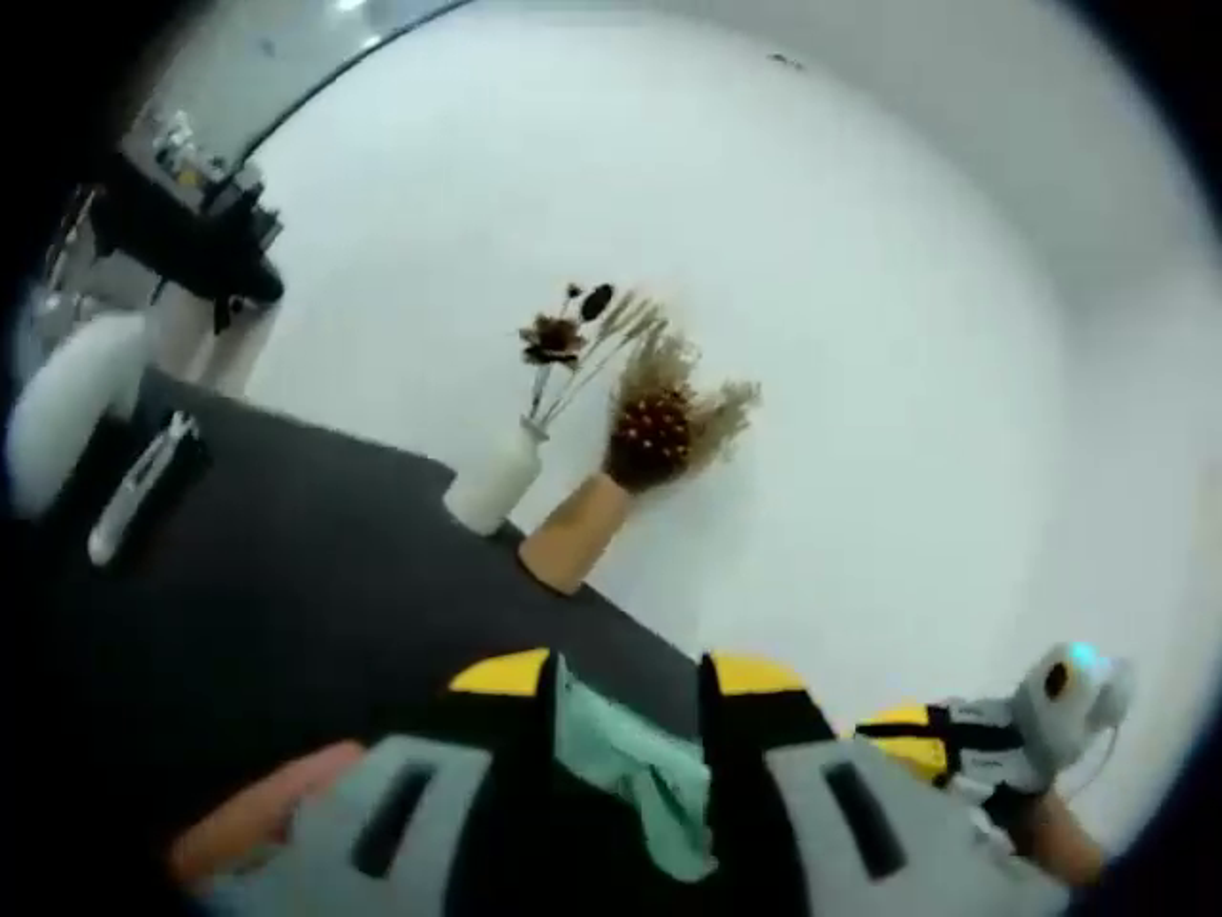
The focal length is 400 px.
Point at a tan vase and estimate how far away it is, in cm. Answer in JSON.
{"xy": [566, 545], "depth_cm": 43.9}
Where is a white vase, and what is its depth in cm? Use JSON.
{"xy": [485, 491], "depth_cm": 42.0}
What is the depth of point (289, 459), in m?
0.208
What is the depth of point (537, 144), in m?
0.659
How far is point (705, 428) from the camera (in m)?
0.521
